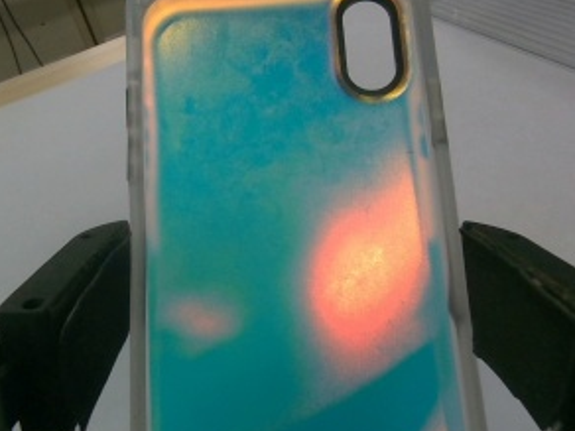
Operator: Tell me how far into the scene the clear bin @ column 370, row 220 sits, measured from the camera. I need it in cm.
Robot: No clear bin in view, so I can't say.
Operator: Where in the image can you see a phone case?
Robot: column 288, row 229
